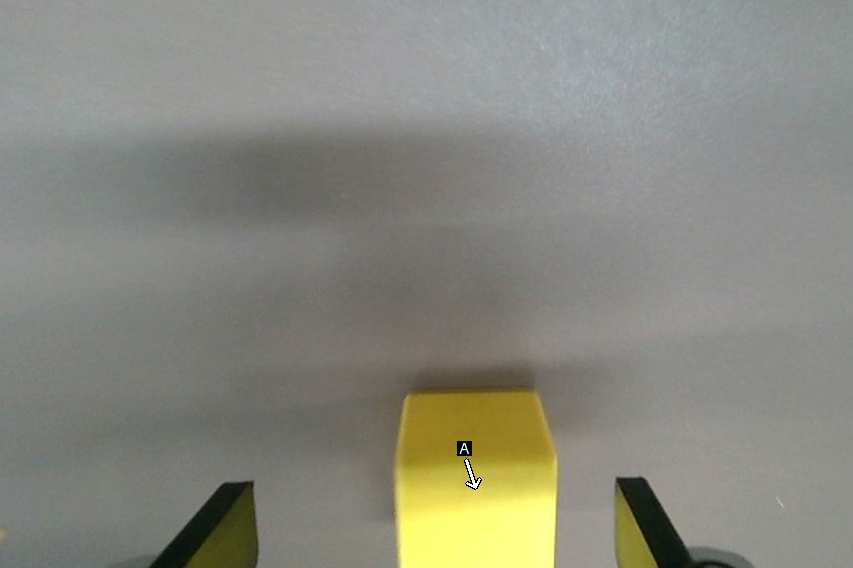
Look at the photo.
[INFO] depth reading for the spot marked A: 0.18m
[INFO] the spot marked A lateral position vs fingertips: 0.01m to the right
